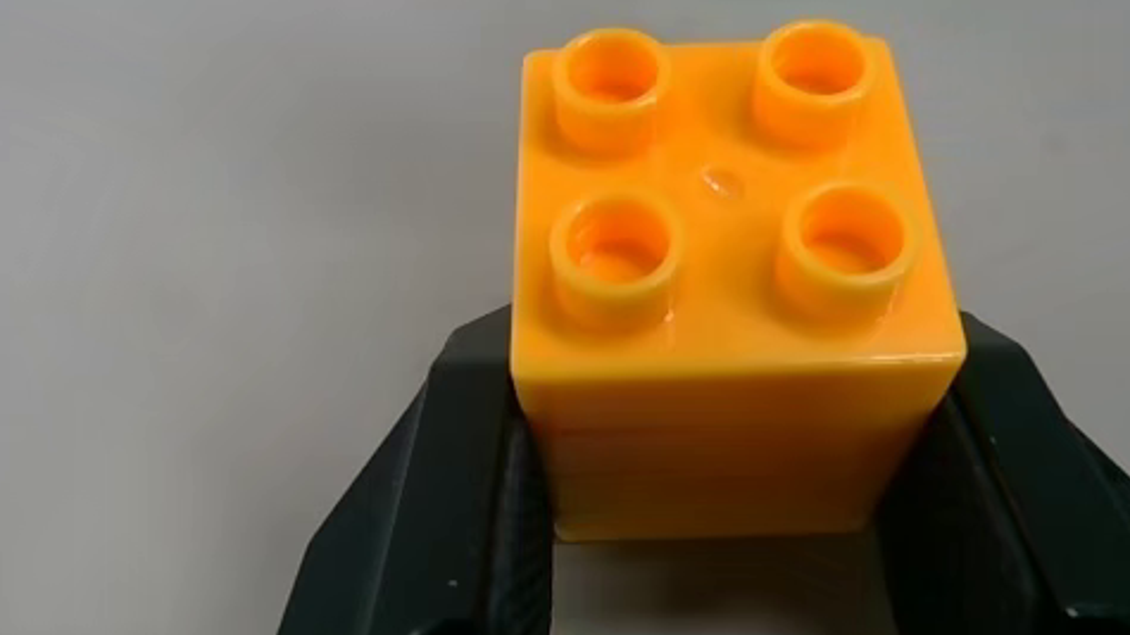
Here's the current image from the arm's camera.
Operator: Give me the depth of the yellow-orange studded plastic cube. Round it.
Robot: roughly 7 cm
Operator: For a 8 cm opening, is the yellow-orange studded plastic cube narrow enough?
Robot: yes
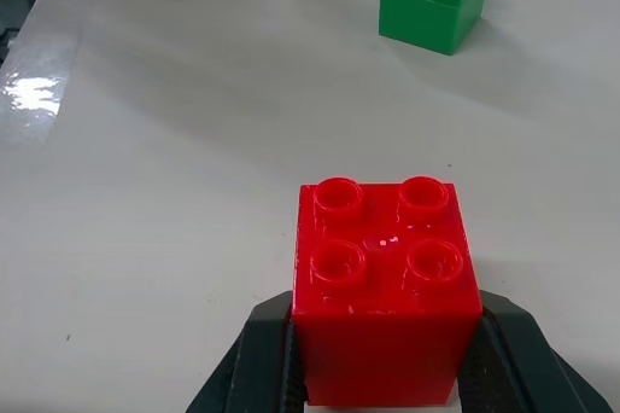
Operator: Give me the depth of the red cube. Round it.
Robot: roughly 8 cm
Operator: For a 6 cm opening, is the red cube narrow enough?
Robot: yes
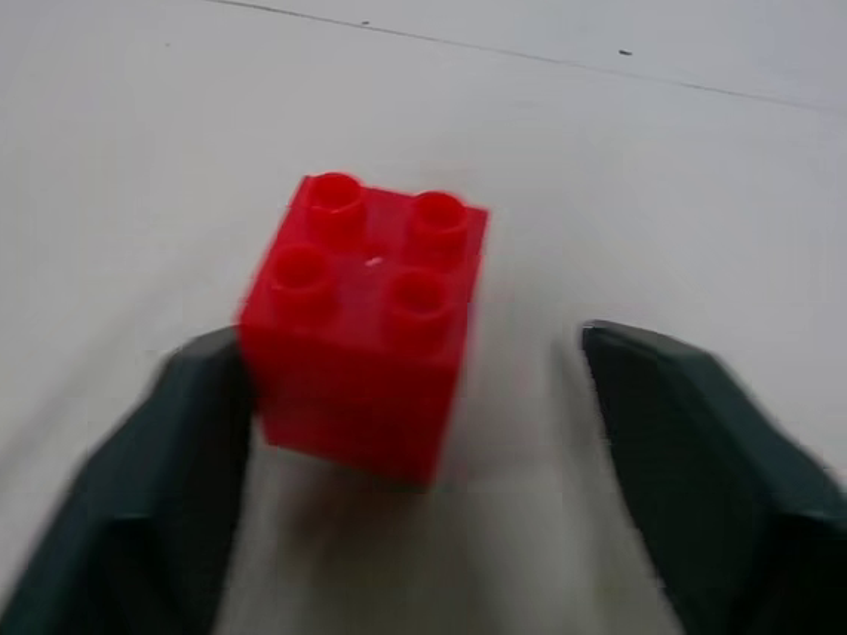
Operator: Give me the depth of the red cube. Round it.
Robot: roughly 8 cm
